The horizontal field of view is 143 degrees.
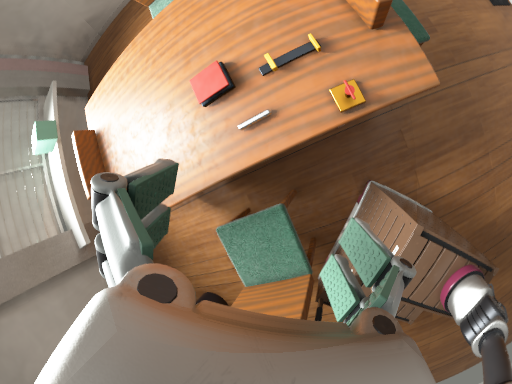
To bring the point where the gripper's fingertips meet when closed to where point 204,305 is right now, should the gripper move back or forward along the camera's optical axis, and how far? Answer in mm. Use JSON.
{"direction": "back", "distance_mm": 89}

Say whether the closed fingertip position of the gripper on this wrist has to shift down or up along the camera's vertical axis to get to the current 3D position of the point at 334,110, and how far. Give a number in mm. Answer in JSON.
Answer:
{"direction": "up", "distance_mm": 270}

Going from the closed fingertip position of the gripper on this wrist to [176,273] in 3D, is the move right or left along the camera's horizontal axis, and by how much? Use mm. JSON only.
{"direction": "left", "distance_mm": 18}

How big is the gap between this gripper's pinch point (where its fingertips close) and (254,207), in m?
1.417

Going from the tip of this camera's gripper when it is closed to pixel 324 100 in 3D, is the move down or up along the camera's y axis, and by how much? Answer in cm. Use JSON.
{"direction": "up", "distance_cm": 30.2}

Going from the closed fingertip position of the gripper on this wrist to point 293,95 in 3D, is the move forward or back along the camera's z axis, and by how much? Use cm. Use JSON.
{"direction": "forward", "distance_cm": 46.4}

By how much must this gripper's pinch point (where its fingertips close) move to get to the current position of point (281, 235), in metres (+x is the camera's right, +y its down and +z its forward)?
(0.129, 0.199, 0.896)

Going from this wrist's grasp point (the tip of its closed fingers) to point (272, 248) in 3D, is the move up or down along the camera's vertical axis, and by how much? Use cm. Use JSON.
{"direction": "down", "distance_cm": 27.7}

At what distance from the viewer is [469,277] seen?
340 millimetres

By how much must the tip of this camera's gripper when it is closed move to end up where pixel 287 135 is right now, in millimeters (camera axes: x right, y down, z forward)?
(98, -200, 499)

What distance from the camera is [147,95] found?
0.785 meters

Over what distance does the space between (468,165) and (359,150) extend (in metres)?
0.916

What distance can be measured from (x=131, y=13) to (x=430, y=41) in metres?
3.196

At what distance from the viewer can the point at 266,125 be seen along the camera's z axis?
2.106 ft

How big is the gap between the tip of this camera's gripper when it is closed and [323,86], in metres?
0.587

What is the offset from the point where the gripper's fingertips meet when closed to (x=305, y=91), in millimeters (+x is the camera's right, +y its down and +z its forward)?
(153, -335, 448)

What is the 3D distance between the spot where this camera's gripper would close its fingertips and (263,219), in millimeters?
919

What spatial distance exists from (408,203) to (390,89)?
0.624 metres

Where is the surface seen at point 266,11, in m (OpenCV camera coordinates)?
(0.038, -0.652, 0.540)

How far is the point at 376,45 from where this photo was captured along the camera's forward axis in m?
0.456
